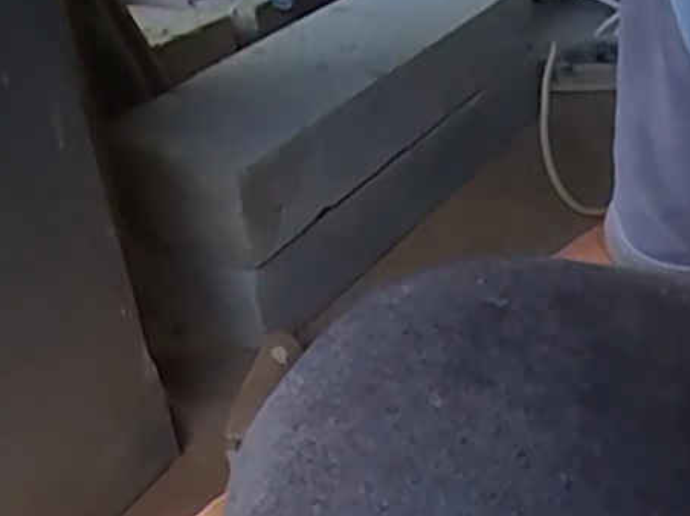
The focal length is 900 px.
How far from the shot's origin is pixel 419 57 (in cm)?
97.5

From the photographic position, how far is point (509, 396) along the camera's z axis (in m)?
0.151

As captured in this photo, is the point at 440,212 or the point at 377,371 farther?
the point at 440,212

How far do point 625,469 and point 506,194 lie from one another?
3.380ft

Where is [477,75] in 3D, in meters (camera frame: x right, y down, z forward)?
(0.160, -0.221, 1.087)

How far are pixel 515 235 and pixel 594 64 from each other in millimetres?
377

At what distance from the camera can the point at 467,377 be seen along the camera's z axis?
155 millimetres

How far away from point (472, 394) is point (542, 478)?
0.73 inches

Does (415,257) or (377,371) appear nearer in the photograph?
(377,371)

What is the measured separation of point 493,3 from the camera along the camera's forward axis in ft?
3.657

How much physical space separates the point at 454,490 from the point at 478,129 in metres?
0.983

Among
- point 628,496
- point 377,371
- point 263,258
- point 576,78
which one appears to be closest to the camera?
point 628,496

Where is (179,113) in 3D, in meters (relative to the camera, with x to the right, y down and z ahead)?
(-0.156, -0.136, 0.850)

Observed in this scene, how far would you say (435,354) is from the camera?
162 millimetres

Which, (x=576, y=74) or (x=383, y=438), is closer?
(x=383, y=438)

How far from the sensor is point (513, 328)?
16.1 cm

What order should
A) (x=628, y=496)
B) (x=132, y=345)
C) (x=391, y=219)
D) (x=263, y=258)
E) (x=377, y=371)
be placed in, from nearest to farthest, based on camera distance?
(x=628, y=496)
(x=377, y=371)
(x=132, y=345)
(x=263, y=258)
(x=391, y=219)

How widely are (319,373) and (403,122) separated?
80.5 centimetres

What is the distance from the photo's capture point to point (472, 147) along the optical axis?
1.092 metres

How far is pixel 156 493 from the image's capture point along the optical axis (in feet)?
2.382

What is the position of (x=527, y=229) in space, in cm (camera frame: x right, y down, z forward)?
(24.4, -3.8, 119.2)

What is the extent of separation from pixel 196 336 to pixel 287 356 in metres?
0.168

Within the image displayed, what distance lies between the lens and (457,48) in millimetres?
1042
